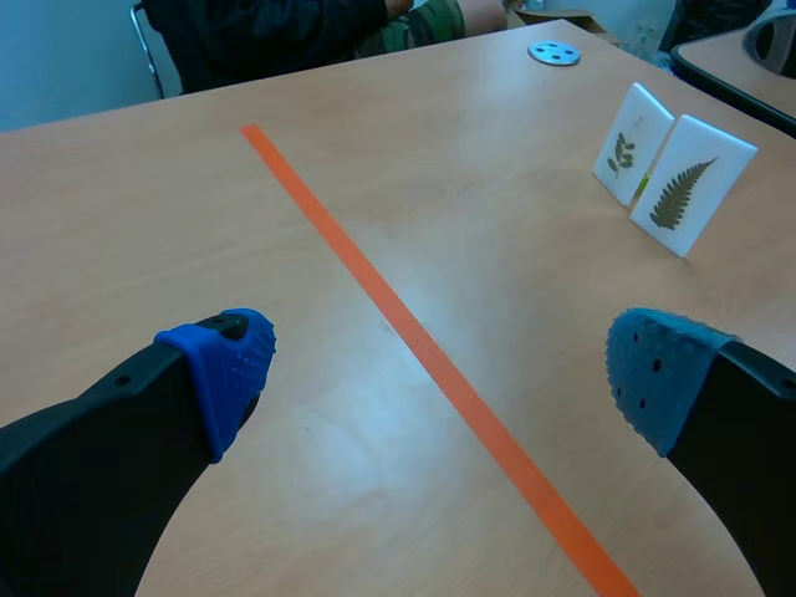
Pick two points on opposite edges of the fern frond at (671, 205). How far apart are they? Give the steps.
Physical size ≈ 5.8 cm
Opposite edges: (660, 227), (693, 167)
Size in pixels = √((693 − 660)² + (227 − 167)²) = 68 px
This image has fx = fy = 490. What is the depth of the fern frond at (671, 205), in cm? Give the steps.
Depth = focal length × physical size / size in pixels = 490 × 5.8 / 68 = 41.8 cm
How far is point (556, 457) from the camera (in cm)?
31.0
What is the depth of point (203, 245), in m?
0.398
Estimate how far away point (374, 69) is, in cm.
61.7
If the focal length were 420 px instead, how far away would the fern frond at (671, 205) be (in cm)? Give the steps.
Depth = focal length × physical size / size in pixels = 420 × 5.8 / 68 = 35.8 cm
